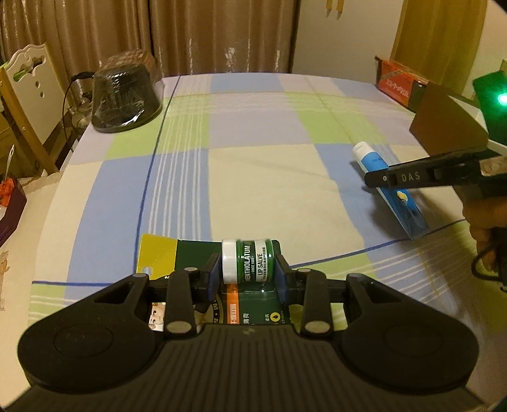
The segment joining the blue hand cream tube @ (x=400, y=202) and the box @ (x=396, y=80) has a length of 40.6 centimeters.
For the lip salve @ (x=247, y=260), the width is 3.0 centimeters.
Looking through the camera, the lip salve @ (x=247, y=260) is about 13.6 centimeters away.
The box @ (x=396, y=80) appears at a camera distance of 43.0 centimeters.
